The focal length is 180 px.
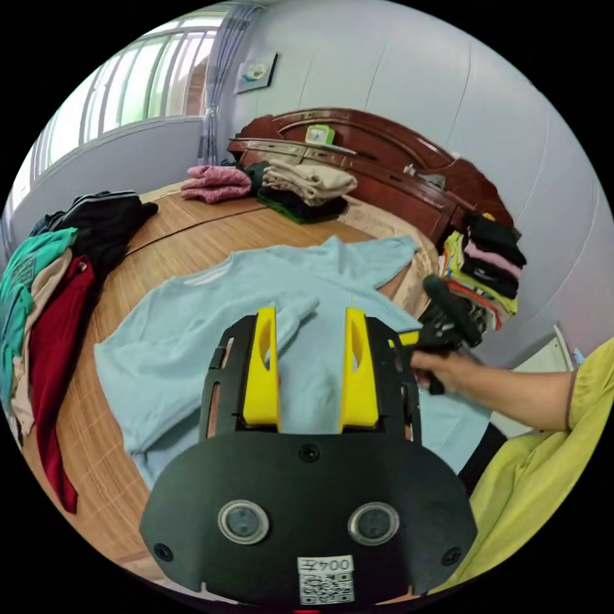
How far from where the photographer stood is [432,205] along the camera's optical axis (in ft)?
2.709

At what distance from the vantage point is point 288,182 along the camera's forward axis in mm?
780

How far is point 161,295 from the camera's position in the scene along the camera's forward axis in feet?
1.318

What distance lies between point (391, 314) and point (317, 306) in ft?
0.744

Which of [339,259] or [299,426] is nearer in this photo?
[299,426]

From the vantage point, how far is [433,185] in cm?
77.9

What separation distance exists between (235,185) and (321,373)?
45.83 inches

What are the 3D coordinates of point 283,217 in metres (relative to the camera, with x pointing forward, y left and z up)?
(0.879, 0.132, 0.503)

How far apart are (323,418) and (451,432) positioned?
299 millimetres

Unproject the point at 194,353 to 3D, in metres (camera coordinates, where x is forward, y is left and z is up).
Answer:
(0.342, 0.247, -0.088)

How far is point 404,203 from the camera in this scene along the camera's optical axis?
90.7cm

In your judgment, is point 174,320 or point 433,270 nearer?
point 174,320

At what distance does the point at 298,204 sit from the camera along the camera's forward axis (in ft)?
2.737

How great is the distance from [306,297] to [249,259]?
240 mm

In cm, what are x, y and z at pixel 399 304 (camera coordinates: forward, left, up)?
(58.4, -31.6, 3.0)

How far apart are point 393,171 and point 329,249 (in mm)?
822

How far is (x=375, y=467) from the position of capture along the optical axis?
0.041 m

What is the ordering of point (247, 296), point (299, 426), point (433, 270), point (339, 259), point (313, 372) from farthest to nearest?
point (433, 270) → point (339, 259) → point (247, 296) → point (313, 372) → point (299, 426)

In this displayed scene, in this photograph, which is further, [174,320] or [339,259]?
[339,259]

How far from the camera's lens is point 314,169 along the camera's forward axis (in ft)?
2.758

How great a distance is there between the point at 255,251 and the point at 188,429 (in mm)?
547

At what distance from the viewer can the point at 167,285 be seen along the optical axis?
416 millimetres

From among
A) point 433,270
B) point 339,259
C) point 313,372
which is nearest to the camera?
point 313,372
